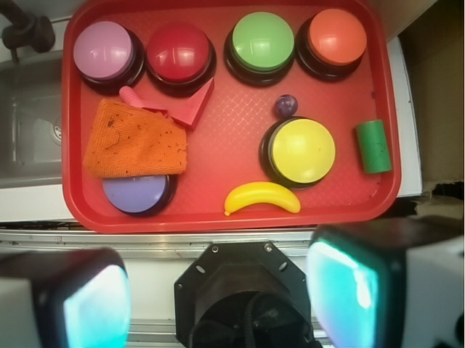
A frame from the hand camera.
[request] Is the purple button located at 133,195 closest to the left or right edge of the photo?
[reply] Left
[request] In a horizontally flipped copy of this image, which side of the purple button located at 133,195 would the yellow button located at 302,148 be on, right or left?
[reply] Left
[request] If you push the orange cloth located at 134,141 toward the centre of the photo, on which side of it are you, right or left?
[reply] Left
